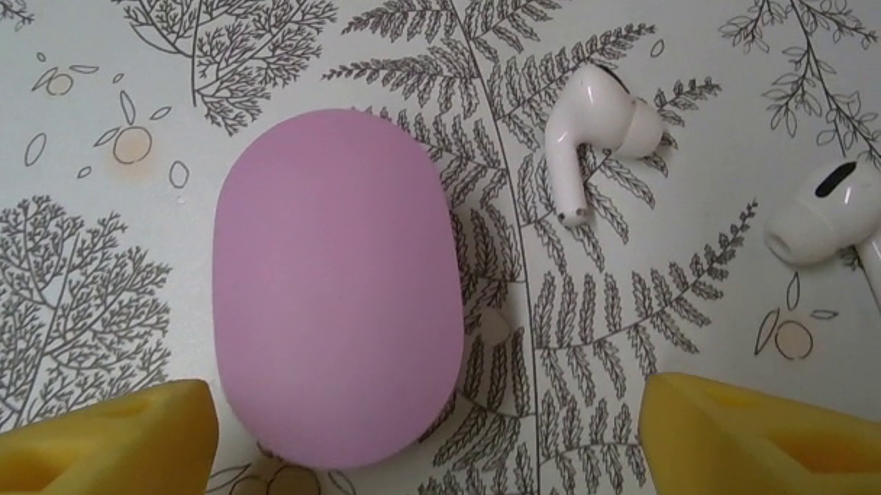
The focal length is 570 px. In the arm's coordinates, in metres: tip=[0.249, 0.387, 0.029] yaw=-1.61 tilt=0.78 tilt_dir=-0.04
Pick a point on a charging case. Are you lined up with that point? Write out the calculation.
Charging case: pixel (338, 282)
Where the gripper would land if it went straight down: (428, 404)
Error right in the picture ~ -0.014 m
Error up in the picture ~ 0.018 m
Picture right, in the arm's axes = (cos(yaw), sin(yaw)) = (cos(-1.61), sin(-1.61)) = (-0.039, -0.999)
Picture up, in the arm's axes = (-sin(yaw), cos(yaw)) = (0.999, -0.039)
Move = error right * picture right + error up * picture up = -0.014 * (-0.039, -0.999) + 0.018 * (0.999, -0.039) = (0.019, 0.013) m
Goal = tip + move = (0.249, 0.387) + (0.019, 0.013) = (0.268, 0.400) m
Length of the move = sqrt(0.019**2 + 0.013**2) = 0.023 m
Lined up (within 0.02 m)? 0.023 >= 0.02, so no
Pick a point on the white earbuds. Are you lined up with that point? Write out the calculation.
White earbuds: pixel (591, 132)
Where the gripper would land if it went straight down: (428, 404)
Error right in the picture ~ 0.035 m
Error up in the picture ~ 0.051 m
Picture right, in the arm's axes = (cos(yaw), sin(yaw)) = (cos(-1.61), sin(-1.61)) = (-0.039, -0.999)
Picture up, in the arm's axes = (-sin(yaw), cos(yaw)) = (0.999, -0.039)
Move = error right * picture right + error up * picture up = 0.035 * (-0.039, -0.999) + 0.051 * (0.999, -0.039) = (0.050, -0.037) m
Goal = tip + move = (0.249, 0.387) + (0.050, -0.037) = (0.299, 0.350) m
Length of the move = sqrt(0.050**2 + (-0.037)**2) = 0.062 m
Lined up (within 0.02 m)? 0.062 >= 0.02, so no
